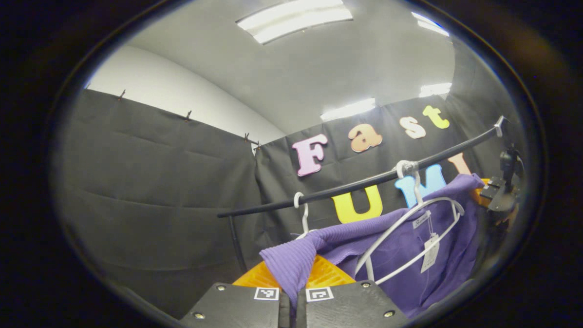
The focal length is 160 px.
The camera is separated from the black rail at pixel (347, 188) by 27cm.
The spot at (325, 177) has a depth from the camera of 106cm.
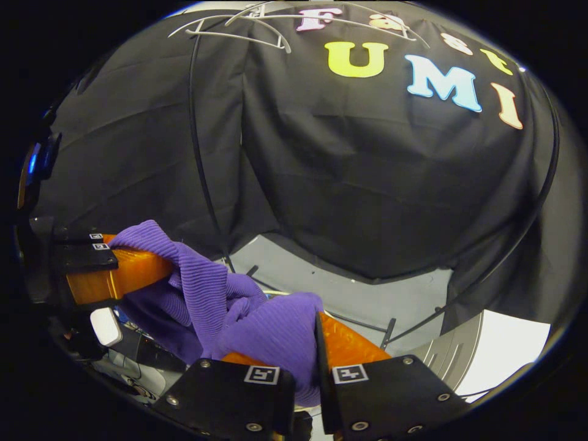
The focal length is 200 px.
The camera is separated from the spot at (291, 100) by 76cm.
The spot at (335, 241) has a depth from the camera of 107cm.
